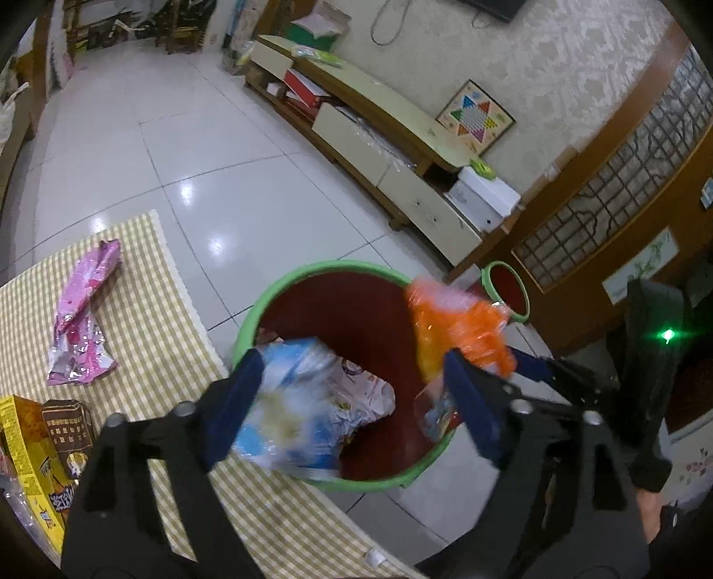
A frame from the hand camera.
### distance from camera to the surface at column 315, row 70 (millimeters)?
1063 mm

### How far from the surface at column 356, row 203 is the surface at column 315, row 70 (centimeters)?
74.2 cm

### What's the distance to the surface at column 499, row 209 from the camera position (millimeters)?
915 mm

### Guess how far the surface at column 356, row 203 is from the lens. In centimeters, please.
118.3 cm

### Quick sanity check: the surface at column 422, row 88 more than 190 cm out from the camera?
no

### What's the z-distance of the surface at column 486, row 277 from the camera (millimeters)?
871 mm

